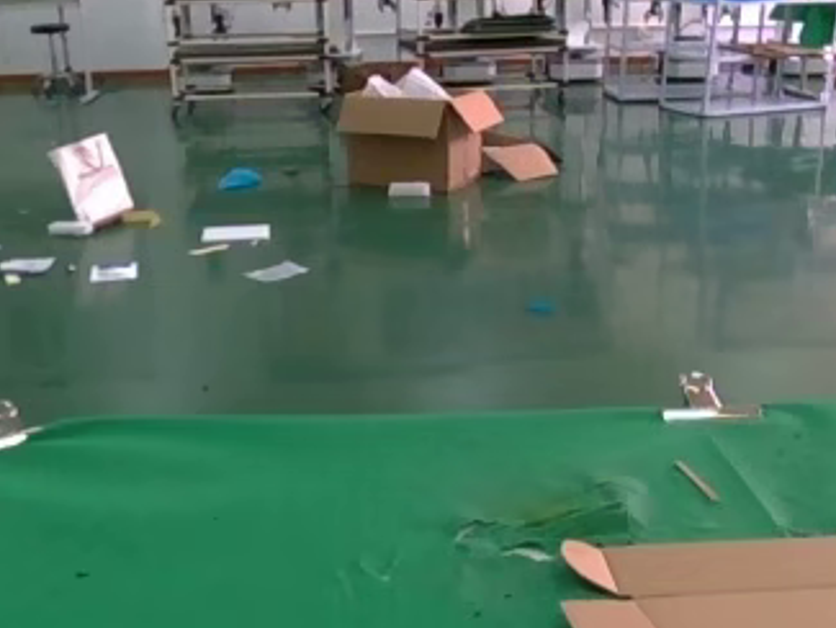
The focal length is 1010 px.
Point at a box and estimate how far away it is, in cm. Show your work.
Location: (397, 137)
Opposite edges: (345, 142), (479, 142)
Span in the image = 479 − 345 = 134 px
Actual span ≈ 57.4 cm
Depth = focal length × actual span / span in the image = 1010 × 57.4 / 134 = 432.6 cm
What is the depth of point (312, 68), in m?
5.69
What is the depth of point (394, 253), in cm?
354.6
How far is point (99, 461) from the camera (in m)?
0.75
